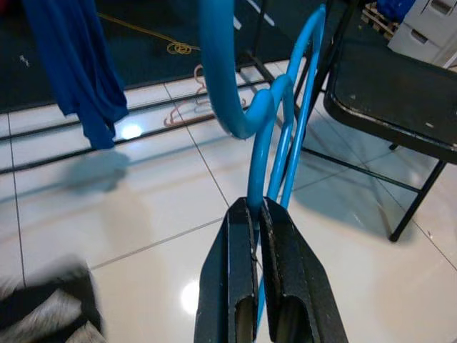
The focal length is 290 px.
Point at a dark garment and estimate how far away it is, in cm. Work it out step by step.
Location: (86, 83)
Endpoints: (50, 79), (110, 59)
Size in pixels = sqrt((110 - 50)**2 + (79 - 59)**2) = 63 px
True size ~ 12.6 cm
Distance from the camera = focal length * true size / size in pixels = 290 * 12.6 / 63 = 58.0 cm
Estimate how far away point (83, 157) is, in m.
0.919
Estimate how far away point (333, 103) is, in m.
0.640
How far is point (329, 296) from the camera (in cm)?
6.9
